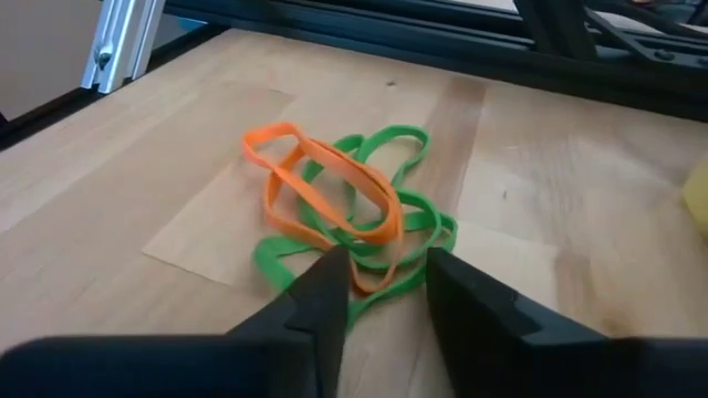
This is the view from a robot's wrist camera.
Question: How far is it from point x=521, y=94 over to point x=251, y=28, in centimetres? Round it.
Answer: 19cm

Question: How far is it from point x=659, y=217 over to point x=164, y=43, in centimetres? Round it.
Answer: 28cm

Question: How far is it from point x=413, y=211 over to point x=156, y=230, in centimetres? Round it.
Answer: 9cm

Question: depth of point x=521, y=94 relative to point x=156, y=230, how much more
Measure in centimetres. Round it.
Answer: 9cm

Question: How much extra distance from the camera does point x=251, y=28 have compared with point x=314, y=74, in centimetres? Round it.
Answer: 4cm

